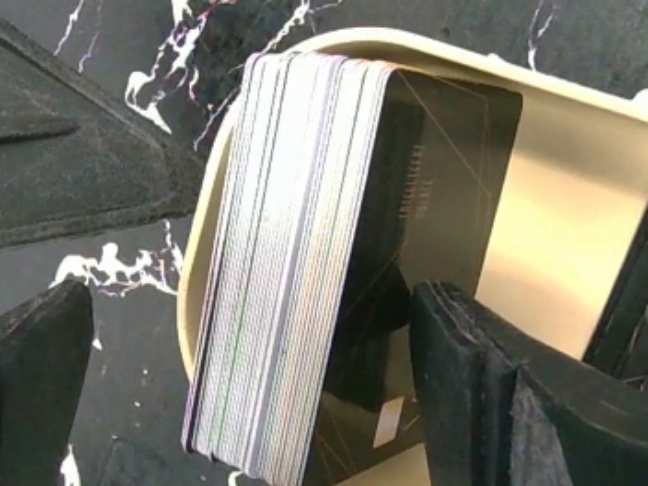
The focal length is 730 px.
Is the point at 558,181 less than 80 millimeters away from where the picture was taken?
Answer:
nope
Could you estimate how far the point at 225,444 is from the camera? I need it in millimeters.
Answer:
It's roughly 149 millimeters from the lens.
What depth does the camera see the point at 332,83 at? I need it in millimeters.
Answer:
I'd say 126 millimeters.
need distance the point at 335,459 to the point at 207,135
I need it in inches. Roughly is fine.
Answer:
Around 4 inches.
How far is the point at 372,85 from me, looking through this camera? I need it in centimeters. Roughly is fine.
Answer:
About 12 centimeters from the camera.
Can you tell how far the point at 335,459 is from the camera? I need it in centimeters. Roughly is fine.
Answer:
Close to 15 centimeters.
